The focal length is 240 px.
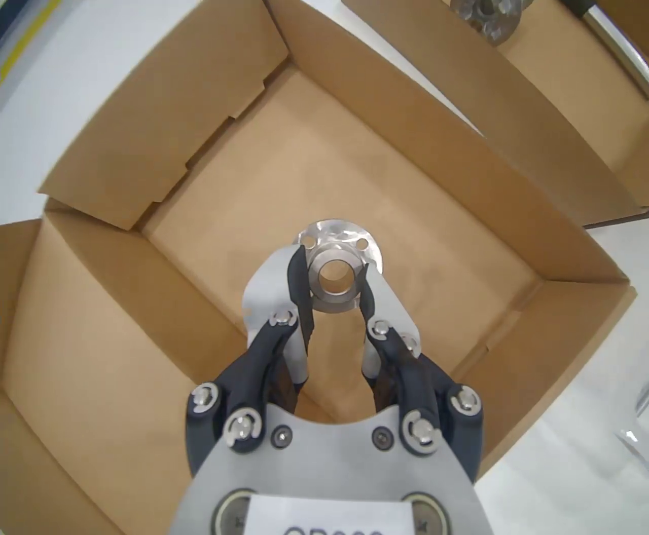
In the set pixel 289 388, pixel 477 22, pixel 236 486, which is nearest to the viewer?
pixel 236 486

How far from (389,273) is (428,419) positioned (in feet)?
0.452

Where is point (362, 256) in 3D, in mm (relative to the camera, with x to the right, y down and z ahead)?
(25, -8, 138)

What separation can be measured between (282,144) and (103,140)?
12.1 centimetres

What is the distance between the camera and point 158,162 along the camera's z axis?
0.182 m

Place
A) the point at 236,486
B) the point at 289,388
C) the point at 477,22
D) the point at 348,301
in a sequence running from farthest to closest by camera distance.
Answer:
the point at 477,22 → the point at 348,301 → the point at 289,388 → the point at 236,486

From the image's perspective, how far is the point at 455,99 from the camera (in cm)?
18.9

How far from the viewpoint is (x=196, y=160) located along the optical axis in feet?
0.676

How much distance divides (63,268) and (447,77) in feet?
1.006

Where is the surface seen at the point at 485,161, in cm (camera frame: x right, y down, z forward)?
(10.5, -6.8, 14.8)

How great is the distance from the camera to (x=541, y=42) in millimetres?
198

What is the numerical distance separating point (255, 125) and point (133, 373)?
203 mm

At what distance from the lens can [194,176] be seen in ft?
0.677

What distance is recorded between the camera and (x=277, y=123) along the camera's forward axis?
0.647 feet

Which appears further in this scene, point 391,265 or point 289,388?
point 391,265

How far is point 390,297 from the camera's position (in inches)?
4.25

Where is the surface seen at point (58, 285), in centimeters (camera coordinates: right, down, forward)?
(-17.3, 1.0, 15.0)

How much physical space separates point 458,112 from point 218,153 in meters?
0.205

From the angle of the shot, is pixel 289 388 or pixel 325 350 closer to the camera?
pixel 289 388

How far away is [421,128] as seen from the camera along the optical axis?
163mm

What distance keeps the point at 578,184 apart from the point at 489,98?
86 millimetres

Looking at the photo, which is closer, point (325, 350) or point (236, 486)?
point (236, 486)

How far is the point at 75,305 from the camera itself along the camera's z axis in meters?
0.149
